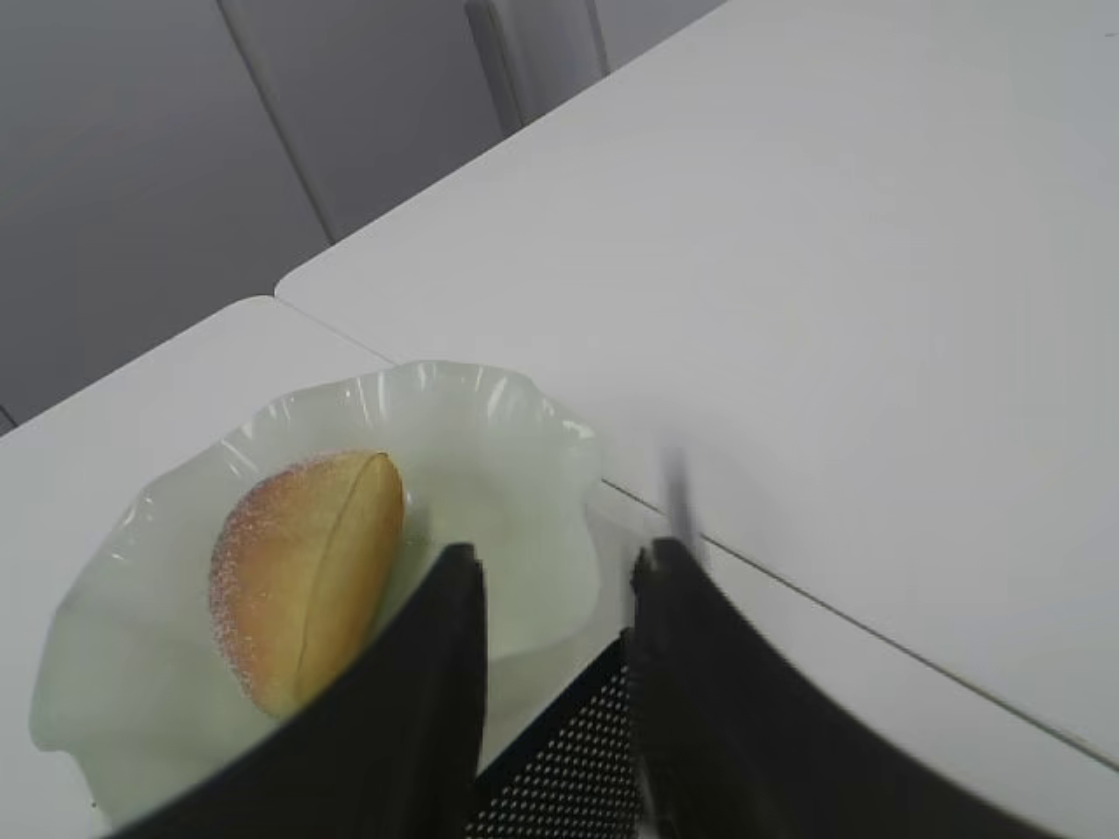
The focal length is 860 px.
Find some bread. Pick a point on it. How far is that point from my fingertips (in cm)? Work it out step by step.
Where the fingertips would meet: pixel (554, 565), depth ≈ 12.1 cm
Bread: pixel (305, 551), depth ≈ 32.8 cm
Forward = object depth − fingertip depth = 32.8 − 12.1 = 20.7 cm
Right of the fingertips ≈ -9.7 cm
Down from the fingertips ≈ 3.8 cm
Total distance = √(forward² + right² + down²) = √(20.7² + (-9.7)² + 3.8²) = 23.2 cm
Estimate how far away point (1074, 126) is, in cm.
53.3
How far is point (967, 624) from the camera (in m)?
0.29
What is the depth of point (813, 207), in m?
0.54
